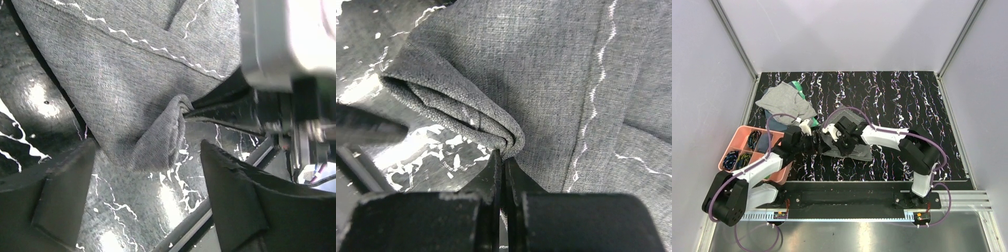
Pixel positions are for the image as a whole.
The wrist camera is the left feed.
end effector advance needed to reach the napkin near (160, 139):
0.016 metres
